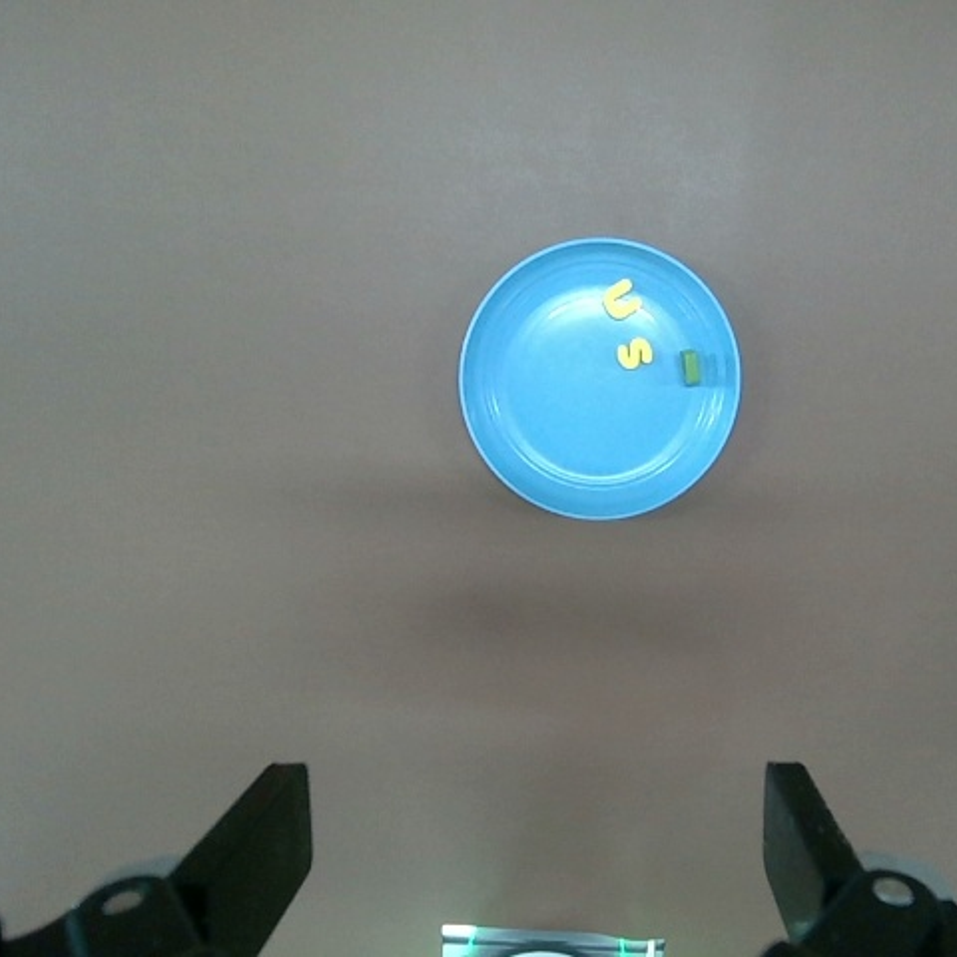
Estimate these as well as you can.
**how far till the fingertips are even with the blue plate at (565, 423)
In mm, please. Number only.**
407

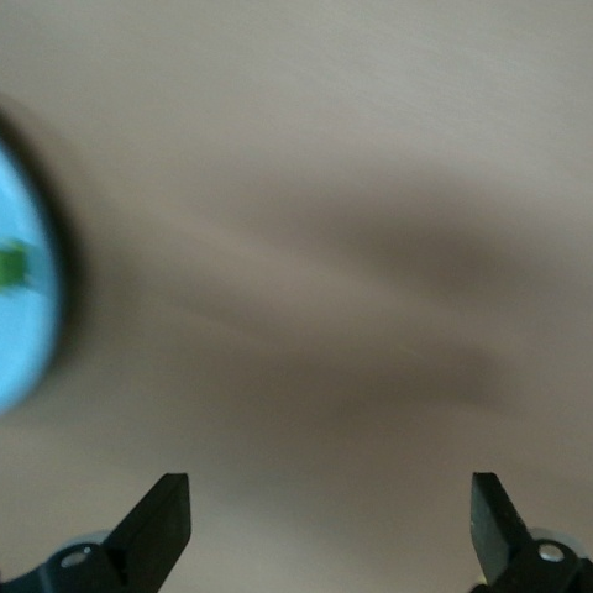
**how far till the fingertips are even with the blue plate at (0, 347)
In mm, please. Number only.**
98

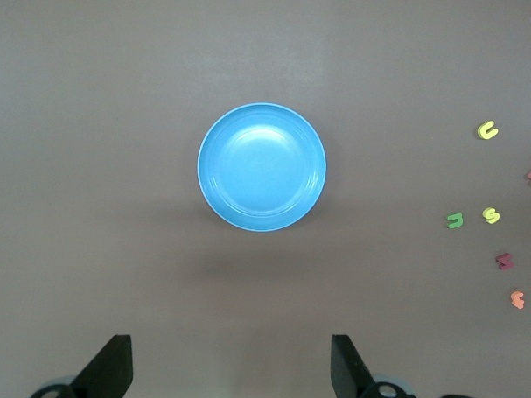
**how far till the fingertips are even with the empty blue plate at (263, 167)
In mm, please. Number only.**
381

